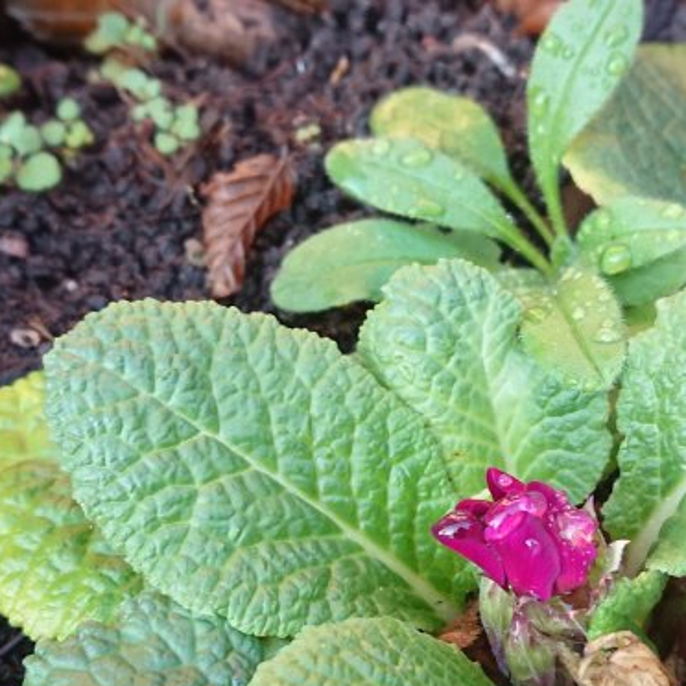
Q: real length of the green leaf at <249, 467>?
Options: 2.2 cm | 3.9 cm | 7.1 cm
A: 7.1 cm
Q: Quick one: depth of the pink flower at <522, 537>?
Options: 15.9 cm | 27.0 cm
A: 27.0 cm
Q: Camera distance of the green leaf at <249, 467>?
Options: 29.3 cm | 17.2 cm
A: 29.3 cm
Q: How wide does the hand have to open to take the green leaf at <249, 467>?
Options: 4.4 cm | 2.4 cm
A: 4.4 cm
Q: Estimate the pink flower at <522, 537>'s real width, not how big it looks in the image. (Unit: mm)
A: 22 mm.
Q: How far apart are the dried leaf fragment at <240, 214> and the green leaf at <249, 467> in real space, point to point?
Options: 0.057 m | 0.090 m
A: 0.090 m
